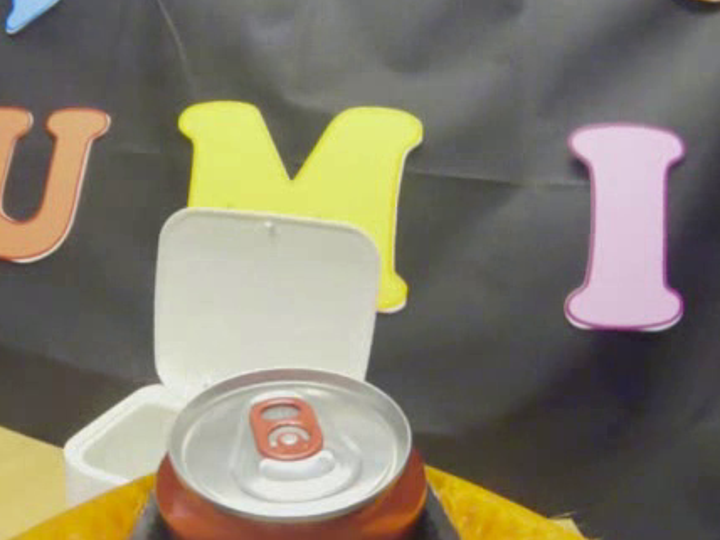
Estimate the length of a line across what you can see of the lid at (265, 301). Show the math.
Actual span ≈ 19.3 cm
Edge pixels: (155, 298), (373, 305)
Span in pixels = √((373 − 155)² + (305 − 298)²) = 218 px
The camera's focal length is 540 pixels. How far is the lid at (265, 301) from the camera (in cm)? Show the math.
Depth = focal length × actual span ÷ span in pixels = 540 × 19.3 ÷ 218 = 47.8 cm
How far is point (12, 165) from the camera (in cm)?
85.4
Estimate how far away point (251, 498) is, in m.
0.100
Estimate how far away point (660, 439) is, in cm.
58.7
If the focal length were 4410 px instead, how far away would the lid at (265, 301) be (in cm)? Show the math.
Depth = focal length × actual span ÷ span in pixels = 4410 × 19.3 ÷ 218 = 390.4 cm
